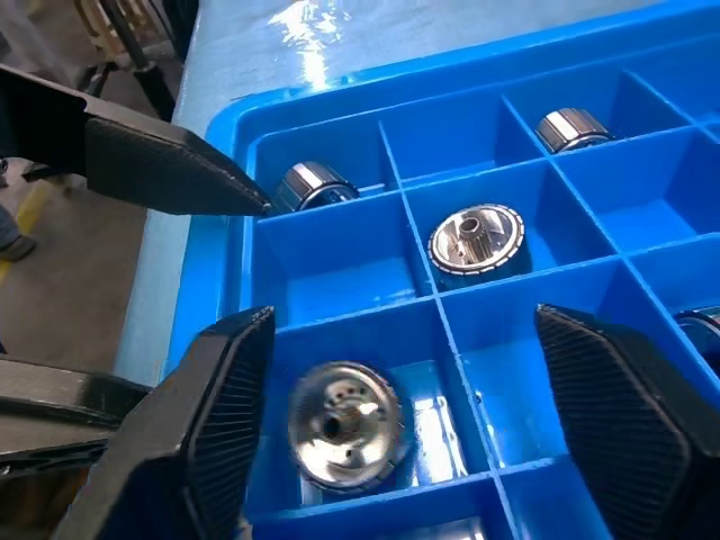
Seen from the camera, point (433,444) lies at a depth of 13.7 cm.
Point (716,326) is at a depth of 11.9 cm.
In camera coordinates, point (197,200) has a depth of 13.1 cm.
